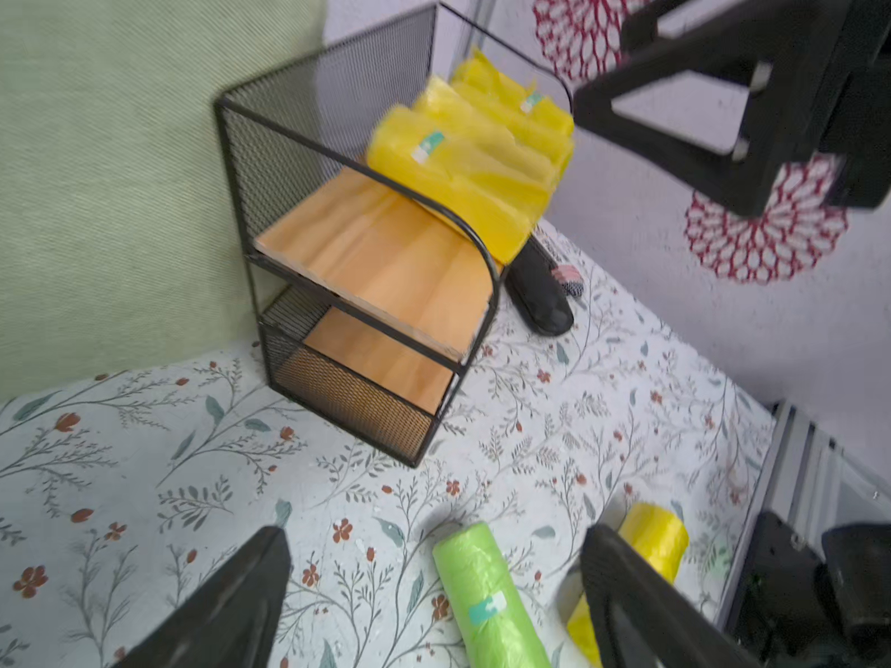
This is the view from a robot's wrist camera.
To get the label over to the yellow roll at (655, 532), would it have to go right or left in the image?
Right.

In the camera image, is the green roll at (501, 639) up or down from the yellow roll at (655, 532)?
Down.

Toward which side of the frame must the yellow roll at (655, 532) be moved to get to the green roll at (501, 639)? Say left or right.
Left.

